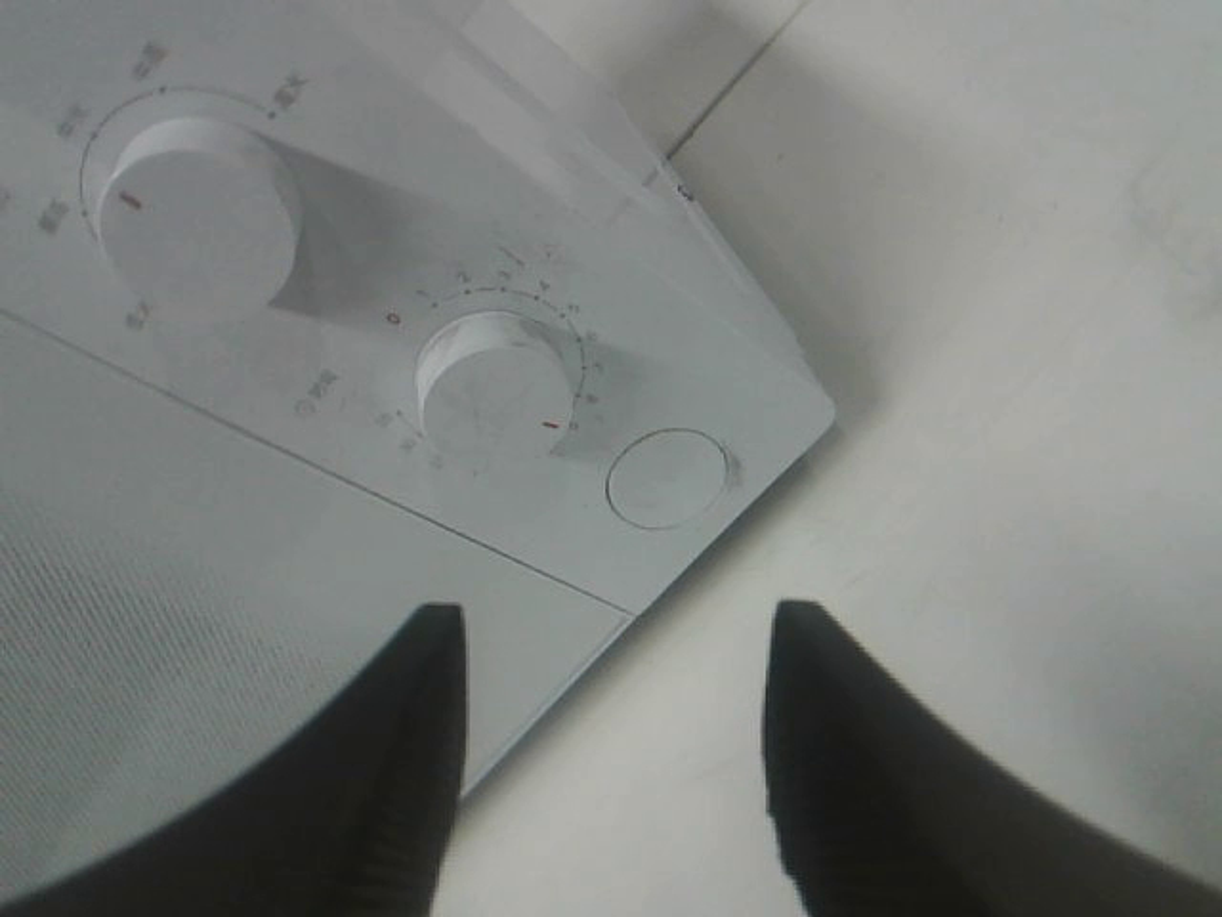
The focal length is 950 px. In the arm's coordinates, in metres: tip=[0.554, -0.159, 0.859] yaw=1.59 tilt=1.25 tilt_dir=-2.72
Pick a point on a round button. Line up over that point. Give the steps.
Round button: at (201, 201)
Spot straight below the gripper: (1093, 857)
Offset right in the image ~ -0.054 m
Offset up in the image ~ 0.100 m
Image right, in the arm's axes = (cos(yaw), sin(yaw)) = (cos(1.59), sin(1.59)) = (-0.019, 1.000)
Image up, in the arm's axes = (-sin(yaw), cos(yaw)) = (-1.000, -0.019)
Move = offset right * image right + offset up * image up = -0.054 * (-0.019, 1.000) + 0.100 * (-1.000, -0.019) = (-0.099, -0.056) m
New position = tip + move = (0.554, -0.159) + (-0.099, -0.056) = (0.455, -0.215) m
Length of the move = sqrt((-0.099)**2 + (-0.056)**2) = 0.114 m
Lined up before moving (within 0.02 m)? 0.114 >= 0.02, so no
